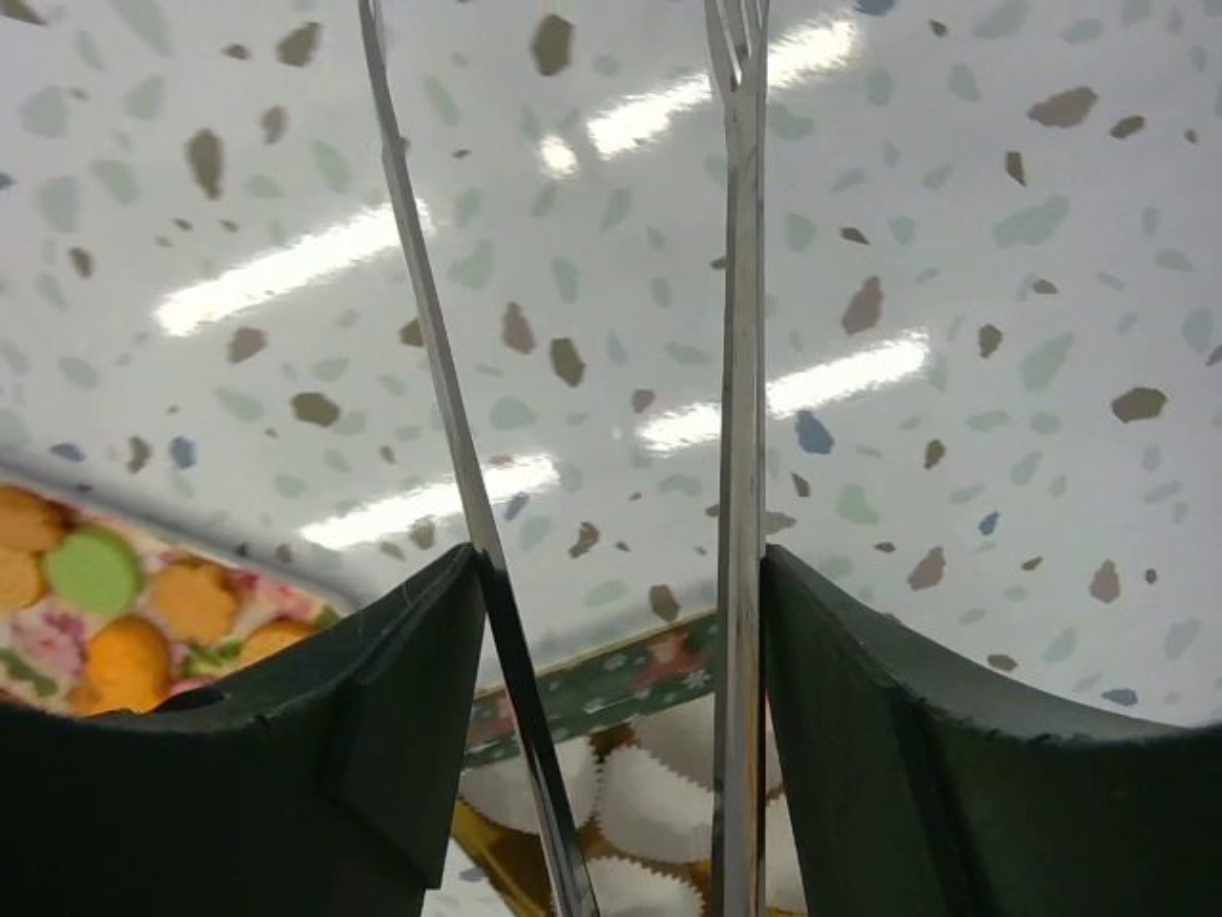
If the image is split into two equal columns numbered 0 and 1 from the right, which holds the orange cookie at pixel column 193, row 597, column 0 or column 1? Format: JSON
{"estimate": "column 1"}
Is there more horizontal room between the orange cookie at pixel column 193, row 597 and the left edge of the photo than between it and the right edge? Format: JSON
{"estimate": "no"}
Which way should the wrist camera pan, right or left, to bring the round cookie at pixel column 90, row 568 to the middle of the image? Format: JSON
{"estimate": "left"}
